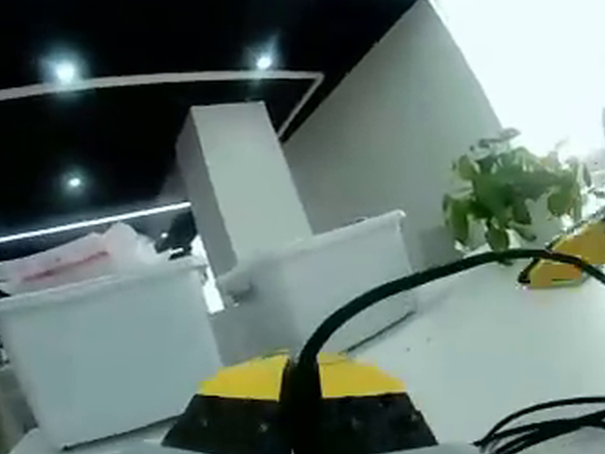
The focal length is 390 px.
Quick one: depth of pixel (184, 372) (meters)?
The depth is 0.618 m.
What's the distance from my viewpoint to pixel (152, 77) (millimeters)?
2626 mm from the camera.
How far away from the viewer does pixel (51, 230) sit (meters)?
Depth: 4.237 m.
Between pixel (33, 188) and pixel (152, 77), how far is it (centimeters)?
About 218.1 cm, straight-line.
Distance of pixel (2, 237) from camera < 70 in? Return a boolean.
False
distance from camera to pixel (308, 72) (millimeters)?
Approximately 3515 mm.
